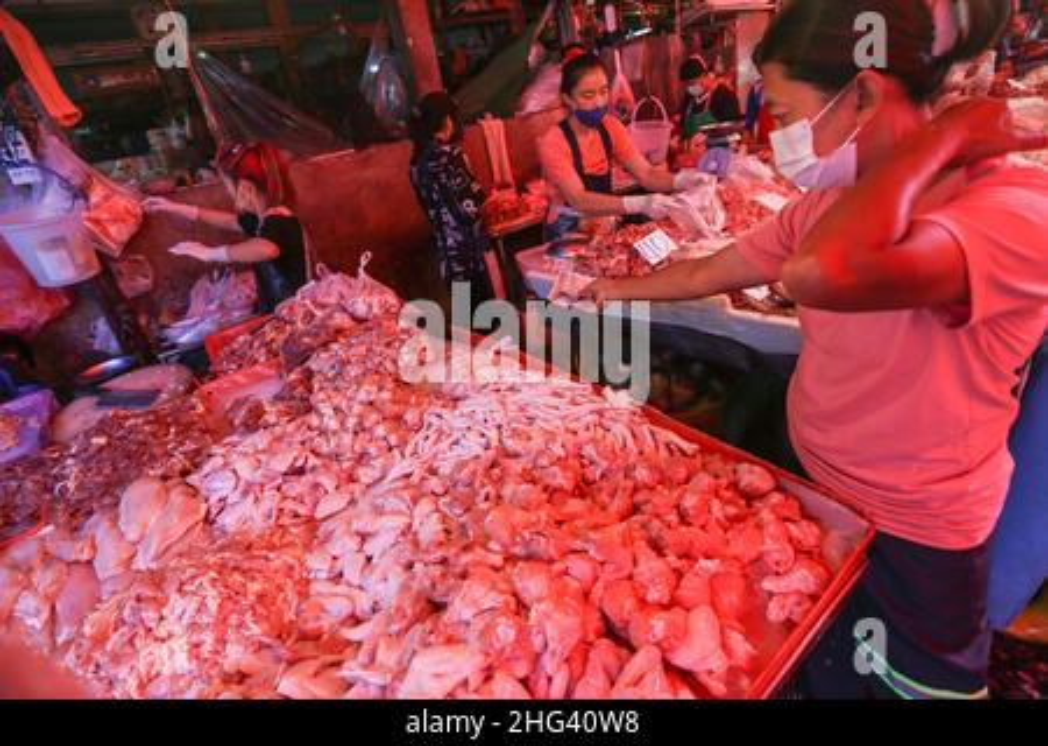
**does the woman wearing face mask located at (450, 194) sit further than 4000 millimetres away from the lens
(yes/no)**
No

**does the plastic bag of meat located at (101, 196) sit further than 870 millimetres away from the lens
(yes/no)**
Yes

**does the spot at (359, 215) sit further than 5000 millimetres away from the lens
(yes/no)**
No

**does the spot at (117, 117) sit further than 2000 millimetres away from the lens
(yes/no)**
Yes

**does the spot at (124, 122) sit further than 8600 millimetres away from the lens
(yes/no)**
No

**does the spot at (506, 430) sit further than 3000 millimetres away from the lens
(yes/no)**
No

